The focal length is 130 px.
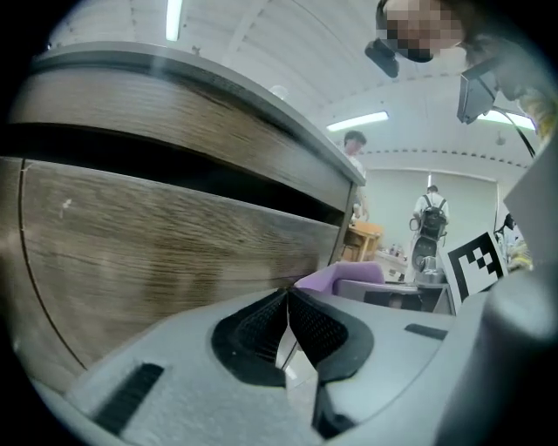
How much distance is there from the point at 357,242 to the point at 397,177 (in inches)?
77.40

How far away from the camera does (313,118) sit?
2.306 m

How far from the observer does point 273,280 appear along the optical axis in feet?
0.444

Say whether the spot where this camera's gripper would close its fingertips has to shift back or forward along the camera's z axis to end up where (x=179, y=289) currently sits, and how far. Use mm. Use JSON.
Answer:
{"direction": "back", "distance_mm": 28}

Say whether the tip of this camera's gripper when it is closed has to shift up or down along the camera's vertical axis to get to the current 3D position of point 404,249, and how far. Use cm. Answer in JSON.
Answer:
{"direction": "down", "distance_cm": 52.4}

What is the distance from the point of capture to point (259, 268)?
12.2 centimetres

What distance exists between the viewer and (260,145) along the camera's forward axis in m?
0.093

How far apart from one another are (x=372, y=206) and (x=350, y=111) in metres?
2.278

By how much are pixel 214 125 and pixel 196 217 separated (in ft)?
0.209

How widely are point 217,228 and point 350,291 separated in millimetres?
158

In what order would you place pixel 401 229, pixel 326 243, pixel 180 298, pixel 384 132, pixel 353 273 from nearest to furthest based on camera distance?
pixel 180 298, pixel 353 273, pixel 326 243, pixel 384 132, pixel 401 229

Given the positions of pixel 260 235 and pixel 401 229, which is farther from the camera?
pixel 401 229

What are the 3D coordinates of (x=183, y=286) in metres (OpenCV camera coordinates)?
(-0.079, 0.049, 0.083)

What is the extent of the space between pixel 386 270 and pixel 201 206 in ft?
9.725

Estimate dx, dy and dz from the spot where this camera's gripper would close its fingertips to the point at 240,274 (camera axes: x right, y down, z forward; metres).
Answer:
(-0.047, -0.007, 0.001)

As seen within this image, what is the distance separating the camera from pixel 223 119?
7.2 cm

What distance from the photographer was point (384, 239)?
268.0 cm

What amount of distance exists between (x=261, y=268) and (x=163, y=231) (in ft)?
0.290

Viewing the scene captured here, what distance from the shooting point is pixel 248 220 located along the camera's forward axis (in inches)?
4.13

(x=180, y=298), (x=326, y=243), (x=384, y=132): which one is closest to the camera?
(x=180, y=298)

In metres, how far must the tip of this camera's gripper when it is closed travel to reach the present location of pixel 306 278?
0.053

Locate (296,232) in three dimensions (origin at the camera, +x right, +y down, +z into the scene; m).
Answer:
(0.014, 0.009, 0.139)

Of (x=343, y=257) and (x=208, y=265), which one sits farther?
(x=343, y=257)

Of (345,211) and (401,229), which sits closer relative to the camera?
(345,211)

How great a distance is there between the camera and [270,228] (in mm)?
119

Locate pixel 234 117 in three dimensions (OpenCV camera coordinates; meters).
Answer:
(-0.035, -0.076, 0.076)

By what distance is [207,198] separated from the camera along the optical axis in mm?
83
